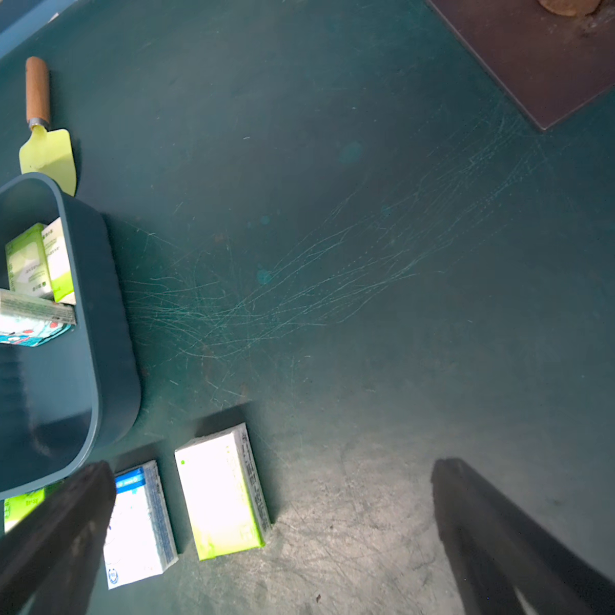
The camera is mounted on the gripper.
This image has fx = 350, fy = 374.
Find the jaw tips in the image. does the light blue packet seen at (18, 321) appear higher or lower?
Higher.
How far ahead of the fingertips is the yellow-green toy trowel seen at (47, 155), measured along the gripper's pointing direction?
About 0.343 metres.
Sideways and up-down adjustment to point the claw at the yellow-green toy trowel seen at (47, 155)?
Left 0.247 metres and up 0.043 metres.
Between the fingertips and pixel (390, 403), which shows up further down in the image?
The fingertips.
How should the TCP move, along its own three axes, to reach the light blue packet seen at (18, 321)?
Left 0.217 metres, down 0.068 metres and forward 0.193 metres.
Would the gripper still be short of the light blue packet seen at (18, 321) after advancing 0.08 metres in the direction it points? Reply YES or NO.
YES.
